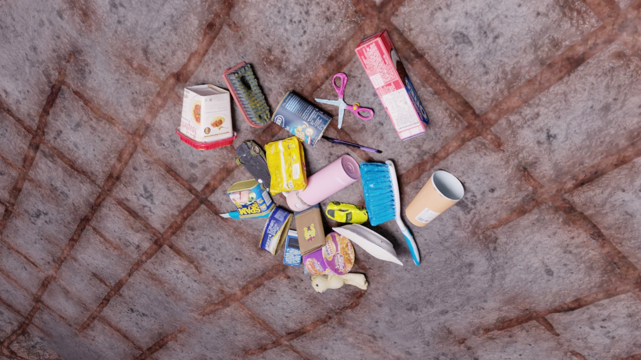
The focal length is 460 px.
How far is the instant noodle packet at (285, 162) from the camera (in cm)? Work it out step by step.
Opposite edges: (283, 139), (289, 191)
Actual size parallel to the image plane ≈ 12.2 cm
Size in pixels = sqrt((289 - 283)^2 + (191 - 139)^2) = 52 px
Distance from the camera = focal length * actual size / size in pixels = 460 * 12.2 / 52 = 107.9 cm
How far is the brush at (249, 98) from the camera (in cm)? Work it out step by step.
Opposite edges: (234, 66), (262, 126)
Actual size parallel to the image plane ≈ 14.8 cm
Size in pixels = sqrt((262 - 234)^2 + (126 - 66)^2) = 66 px
Distance from the camera = focal length * actual size / size in pixels = 460 * 14.8 / 66 = 103.2 cm
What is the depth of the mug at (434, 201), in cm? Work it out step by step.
Opposite edges: (454, 176), (416, 225)
Actual size parallel to the image plane ≈ 13.6 cm
Size in pixels = sqrt((454 - 416)^2 + (225 - 176)^2) = 62 px
Distance from the camera = focal length * actual size / size in pixels = 460 * 13.6 / 62 = 100.9 cm
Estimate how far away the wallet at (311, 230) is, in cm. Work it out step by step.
Opposite edges: (306, 209), (314, 251)
Actual size parallel to the image plane ≈ 10.7 cm
Size in pixels = sqrt((314 - 306)^2 + (251 - 209)^2) = 43 px
Distance from the camera = focal length * actual size / size in pixels = 460 * 10.7 / 43 = 114.5 cm
